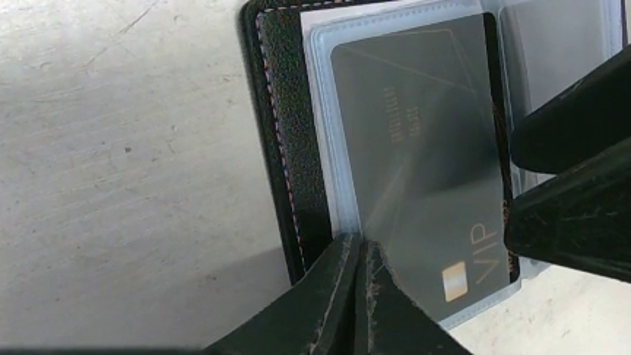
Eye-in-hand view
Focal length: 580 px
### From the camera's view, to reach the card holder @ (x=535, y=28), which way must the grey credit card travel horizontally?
right

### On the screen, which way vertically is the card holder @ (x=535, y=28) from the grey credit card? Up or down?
up

